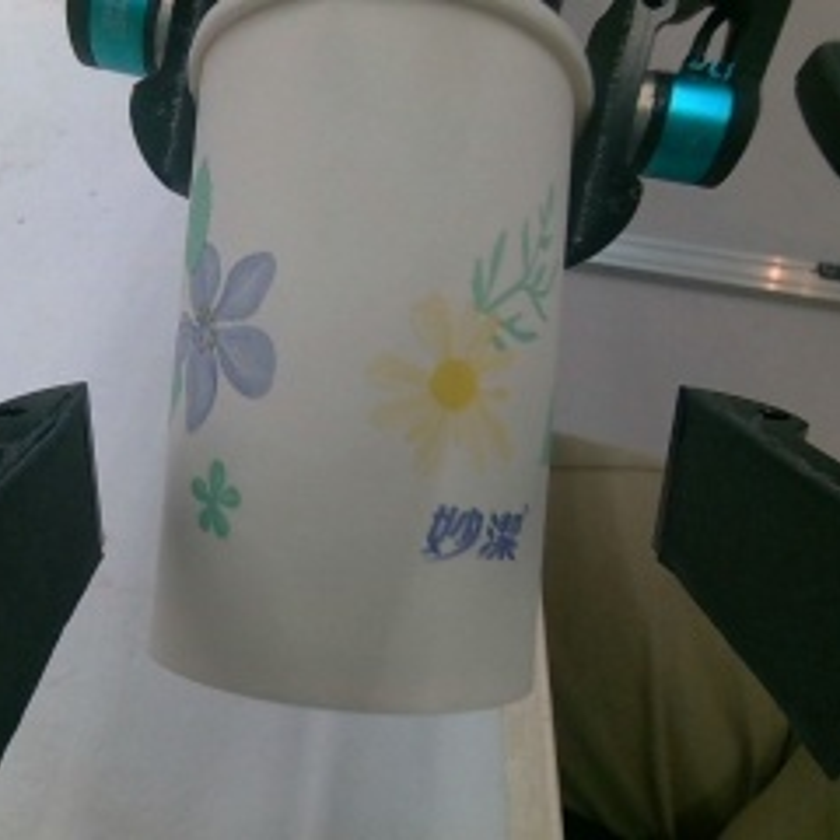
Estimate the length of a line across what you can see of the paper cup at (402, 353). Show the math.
Actual size ~ 3.9 cm
Edges: (179, 339), (553, 363)
Size in the image = sqrt((553 - 179)**2 + (363 - 339)**2) = 375 px
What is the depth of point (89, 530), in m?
0.121
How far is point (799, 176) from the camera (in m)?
1.384
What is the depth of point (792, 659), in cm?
9.3
